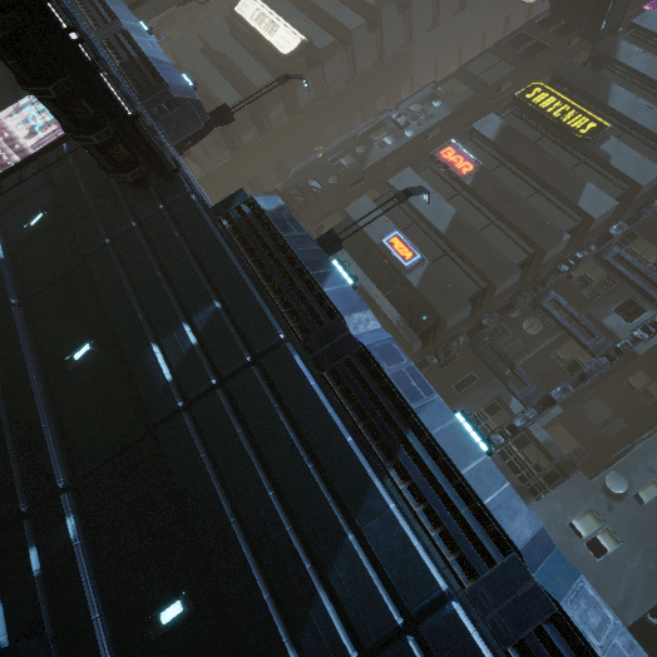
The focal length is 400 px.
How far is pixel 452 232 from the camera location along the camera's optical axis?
20.8 metres

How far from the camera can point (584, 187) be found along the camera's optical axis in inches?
793

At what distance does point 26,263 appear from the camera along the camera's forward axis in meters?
12.7

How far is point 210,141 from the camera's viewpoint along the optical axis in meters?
33.5

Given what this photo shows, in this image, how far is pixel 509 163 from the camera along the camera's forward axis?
22173 millimetres

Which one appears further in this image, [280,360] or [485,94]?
[485,94]

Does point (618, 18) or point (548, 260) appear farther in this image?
point (618, 18)

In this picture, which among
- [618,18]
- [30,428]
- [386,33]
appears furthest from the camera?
[386,33]

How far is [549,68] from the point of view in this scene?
2790cm

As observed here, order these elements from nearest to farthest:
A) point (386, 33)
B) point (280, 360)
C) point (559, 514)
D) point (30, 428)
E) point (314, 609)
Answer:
point (314, 609)
point (280, 360)
point (30, 428)
point (559, 514)
point (386, 33)

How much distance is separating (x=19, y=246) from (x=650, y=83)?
1235 inches

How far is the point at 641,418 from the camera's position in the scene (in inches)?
865

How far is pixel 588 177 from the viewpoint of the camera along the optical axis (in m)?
20.7

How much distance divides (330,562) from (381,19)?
3997 cm

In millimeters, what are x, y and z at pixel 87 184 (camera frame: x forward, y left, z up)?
(13356, 7840, 4668)

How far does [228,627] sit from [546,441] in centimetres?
1644

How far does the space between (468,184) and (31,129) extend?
781 inches

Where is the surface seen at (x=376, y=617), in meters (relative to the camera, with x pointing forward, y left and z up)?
(6.82, -0.84, -4.98)

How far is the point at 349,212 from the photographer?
22.8 metres

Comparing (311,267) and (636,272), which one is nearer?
(311,267)

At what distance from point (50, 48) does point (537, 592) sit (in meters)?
14.9

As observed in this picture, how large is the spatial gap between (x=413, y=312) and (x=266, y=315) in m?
11.6

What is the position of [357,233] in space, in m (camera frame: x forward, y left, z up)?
(22.46, -1.69, 5.27)
